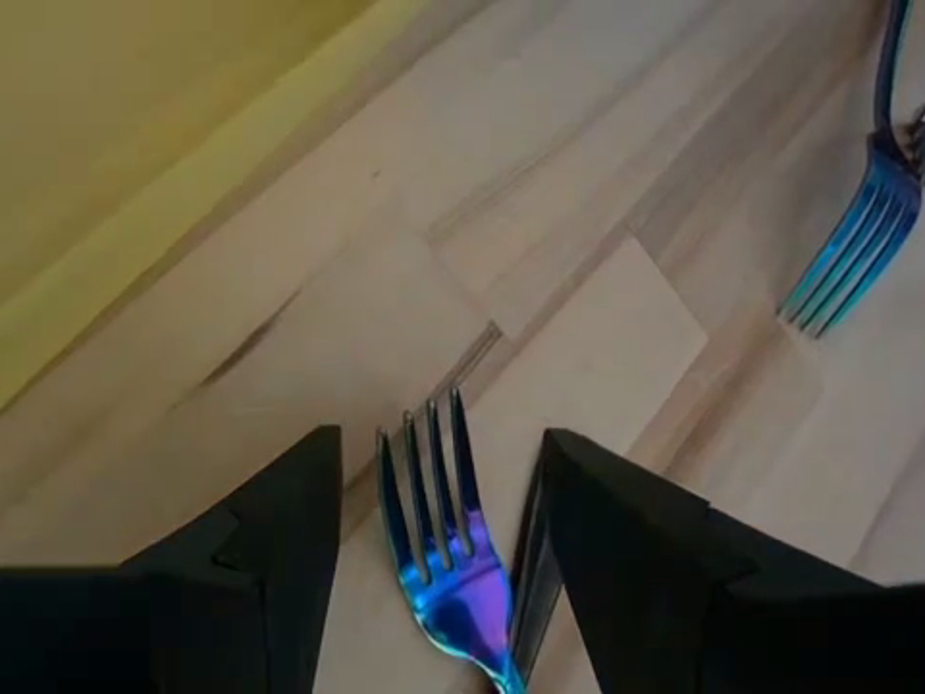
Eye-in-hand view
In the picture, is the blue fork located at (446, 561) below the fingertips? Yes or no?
Yes
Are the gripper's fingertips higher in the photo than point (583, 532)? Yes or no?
Yes
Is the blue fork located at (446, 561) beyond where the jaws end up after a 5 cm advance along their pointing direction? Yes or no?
No
